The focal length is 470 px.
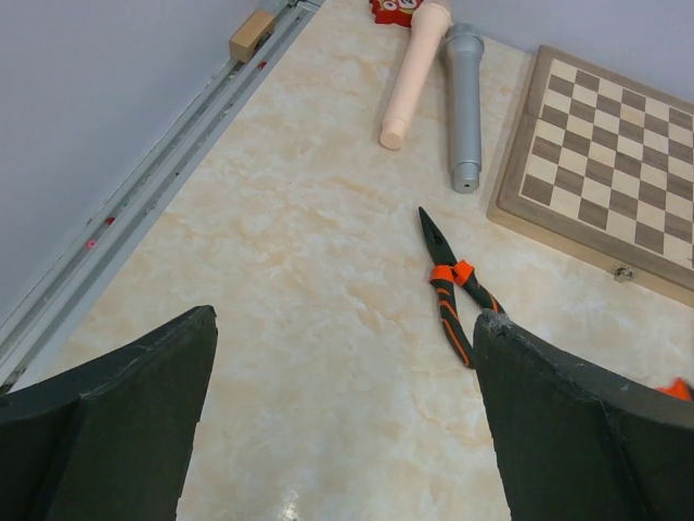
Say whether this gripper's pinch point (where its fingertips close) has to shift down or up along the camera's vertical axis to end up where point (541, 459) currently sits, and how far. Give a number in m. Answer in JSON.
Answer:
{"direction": "down", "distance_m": 0.022}

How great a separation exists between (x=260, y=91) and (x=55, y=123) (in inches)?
8.46

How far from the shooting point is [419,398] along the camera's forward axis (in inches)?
15.12

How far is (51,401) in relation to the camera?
7.6cm

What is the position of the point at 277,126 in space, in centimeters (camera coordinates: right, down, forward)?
(-7.4, -14.2, 49.5)

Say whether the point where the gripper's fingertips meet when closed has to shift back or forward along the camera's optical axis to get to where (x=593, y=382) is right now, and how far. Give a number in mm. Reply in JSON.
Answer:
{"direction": "back", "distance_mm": 61}

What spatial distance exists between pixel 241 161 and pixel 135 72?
126 mm

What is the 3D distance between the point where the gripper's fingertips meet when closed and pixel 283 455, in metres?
0.238

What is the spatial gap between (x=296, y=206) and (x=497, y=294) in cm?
20.8

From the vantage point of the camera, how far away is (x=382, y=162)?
496 millimetres

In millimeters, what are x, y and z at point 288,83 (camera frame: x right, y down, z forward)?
(-66, -201, 528)

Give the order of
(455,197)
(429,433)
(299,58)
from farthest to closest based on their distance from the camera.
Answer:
(299,58)
(455,197)
(429,433)

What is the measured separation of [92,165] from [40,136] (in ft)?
0.231

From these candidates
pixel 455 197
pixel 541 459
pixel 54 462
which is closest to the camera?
pixel 54 462

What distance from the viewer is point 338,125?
510 mm

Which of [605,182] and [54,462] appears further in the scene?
[605,182]

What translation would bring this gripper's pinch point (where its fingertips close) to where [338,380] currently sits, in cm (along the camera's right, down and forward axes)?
(-0.5, 7.8, 23.1)

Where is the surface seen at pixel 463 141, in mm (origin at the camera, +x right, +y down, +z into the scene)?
(123, -126, 496)

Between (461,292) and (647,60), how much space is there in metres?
0.417

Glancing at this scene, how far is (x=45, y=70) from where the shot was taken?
0.337 metres

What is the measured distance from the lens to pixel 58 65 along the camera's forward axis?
347mm

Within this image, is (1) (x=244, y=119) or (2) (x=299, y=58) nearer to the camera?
(1) (x=244, y=119)

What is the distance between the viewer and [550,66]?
0.581 meters

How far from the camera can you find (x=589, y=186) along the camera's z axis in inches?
19.56

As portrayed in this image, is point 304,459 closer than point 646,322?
Yes

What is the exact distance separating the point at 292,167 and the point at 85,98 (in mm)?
190

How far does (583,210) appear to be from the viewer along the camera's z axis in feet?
1.576
